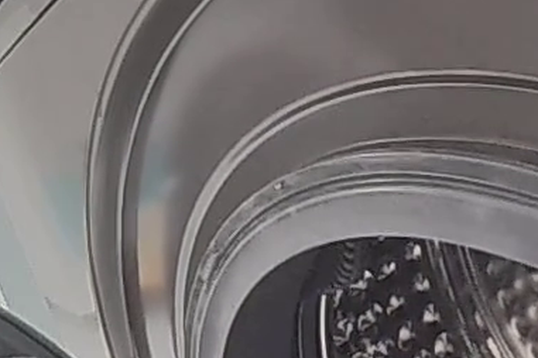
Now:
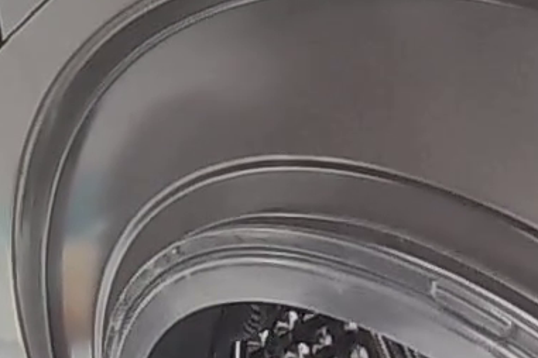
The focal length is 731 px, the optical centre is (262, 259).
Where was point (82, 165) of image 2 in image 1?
[167, 101]
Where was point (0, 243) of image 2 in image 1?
[71, 195]
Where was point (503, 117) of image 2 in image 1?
out of view
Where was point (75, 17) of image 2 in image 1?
out of view
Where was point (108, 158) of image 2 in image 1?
[196, 91]
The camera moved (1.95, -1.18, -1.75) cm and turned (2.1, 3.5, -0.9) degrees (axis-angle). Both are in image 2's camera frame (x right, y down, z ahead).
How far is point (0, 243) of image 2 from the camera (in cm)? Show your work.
Match in image 1: (71, 195)
Lens distortion: too large to triangulate
Estimated depth: about 35.2 cm
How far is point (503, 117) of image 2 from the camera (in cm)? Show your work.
Match in image 1: out of view, so can't triangulate
Estimated depth: about 13.9 cm
